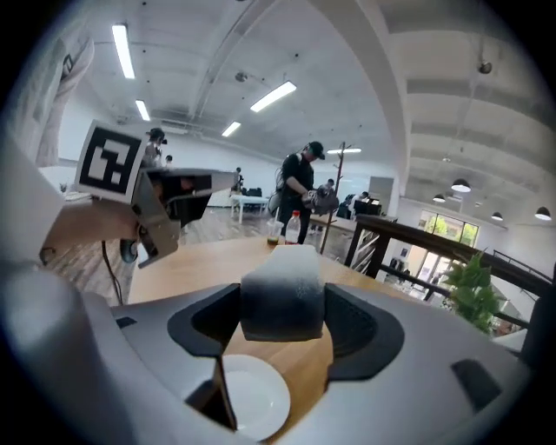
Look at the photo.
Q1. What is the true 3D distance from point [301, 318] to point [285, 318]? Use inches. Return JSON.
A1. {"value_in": 0.5}

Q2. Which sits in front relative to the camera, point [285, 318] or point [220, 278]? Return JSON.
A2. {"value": "point [285, 318]"}

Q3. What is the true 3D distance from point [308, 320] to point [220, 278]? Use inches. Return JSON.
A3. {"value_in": 14.9}

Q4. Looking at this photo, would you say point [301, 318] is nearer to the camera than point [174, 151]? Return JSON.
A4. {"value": true}

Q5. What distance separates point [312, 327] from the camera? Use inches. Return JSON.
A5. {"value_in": 3.5}

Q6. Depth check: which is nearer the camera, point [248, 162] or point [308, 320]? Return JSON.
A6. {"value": "point [308, 320]"}

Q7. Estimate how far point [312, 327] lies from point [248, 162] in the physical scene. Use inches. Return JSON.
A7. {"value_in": 250.7}

